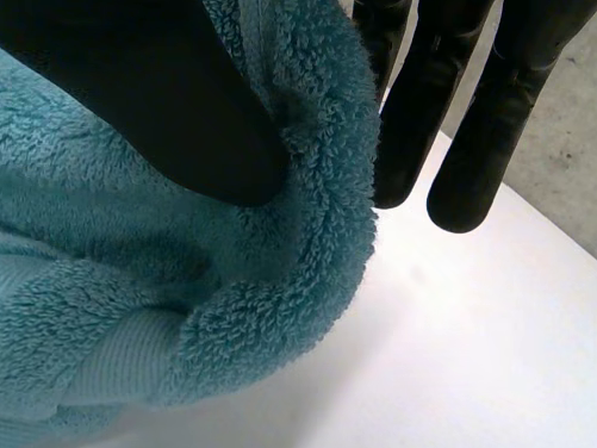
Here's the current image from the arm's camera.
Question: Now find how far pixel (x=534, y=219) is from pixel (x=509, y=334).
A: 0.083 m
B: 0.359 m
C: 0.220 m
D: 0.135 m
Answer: C: 0.220 m

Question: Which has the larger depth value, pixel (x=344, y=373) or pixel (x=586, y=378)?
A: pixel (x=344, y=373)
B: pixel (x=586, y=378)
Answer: B: pixel (x=586, y=378)

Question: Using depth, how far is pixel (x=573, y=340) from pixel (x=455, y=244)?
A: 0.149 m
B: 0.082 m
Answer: A: 0.149 m

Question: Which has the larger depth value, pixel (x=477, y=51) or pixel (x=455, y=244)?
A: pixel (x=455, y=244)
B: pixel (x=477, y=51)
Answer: B: pixel (x=477, y=51)

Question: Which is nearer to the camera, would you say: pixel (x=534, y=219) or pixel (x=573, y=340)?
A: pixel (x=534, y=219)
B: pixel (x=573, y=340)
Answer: B: pixel (x=573, y=340)

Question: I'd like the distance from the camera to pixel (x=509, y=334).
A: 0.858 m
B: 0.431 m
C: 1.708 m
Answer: B: 0.431 m

